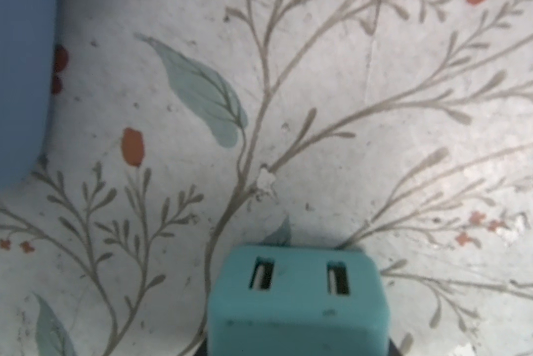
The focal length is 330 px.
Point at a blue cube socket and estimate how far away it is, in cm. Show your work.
Pixel: (299, 313)
Opposite edges: (207, 353), (387, 353)
Apparent span = 387 - 207 = 180 px
True span ≈ 3.8 cm
Distance from the camera = focal length * true span / apparent span = 330 * 3.8 / 180 = 7.0 cm
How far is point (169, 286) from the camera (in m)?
0.099
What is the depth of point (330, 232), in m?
0.090
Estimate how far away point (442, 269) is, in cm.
9.2
